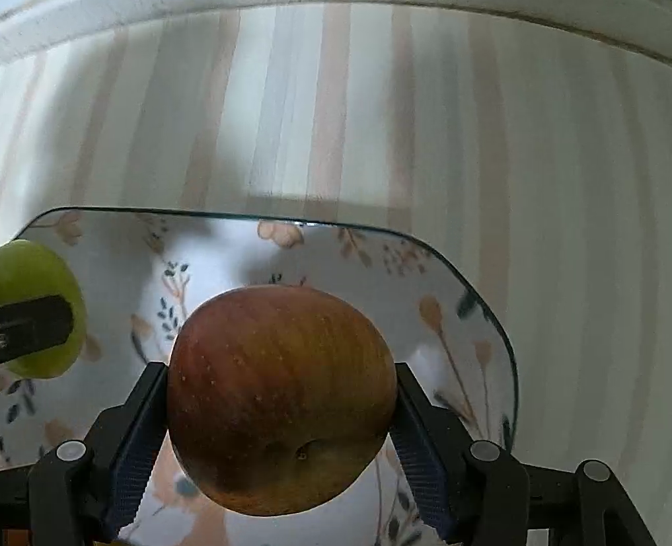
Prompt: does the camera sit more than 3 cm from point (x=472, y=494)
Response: Yes

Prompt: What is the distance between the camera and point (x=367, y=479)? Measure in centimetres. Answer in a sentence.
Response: From the look of it, point (x=367, y=479) is 16.1 cm from the camera.

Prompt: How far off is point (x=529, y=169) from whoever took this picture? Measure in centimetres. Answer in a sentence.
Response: Relative to the camera, point (x=529, y=169) sits at a depth of 18.0 cm.

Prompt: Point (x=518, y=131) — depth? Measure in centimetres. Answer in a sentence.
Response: From the lens, point (x=518, y=131) is about 18.2 cm away.

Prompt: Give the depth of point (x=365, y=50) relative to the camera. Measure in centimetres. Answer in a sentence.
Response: The depth of point (x=365, y=50) is 19.4 cm.

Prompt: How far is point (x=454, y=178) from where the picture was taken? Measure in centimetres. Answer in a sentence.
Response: The distance between the camera and point (x=454, y=178) comes out to 18.2 cm.

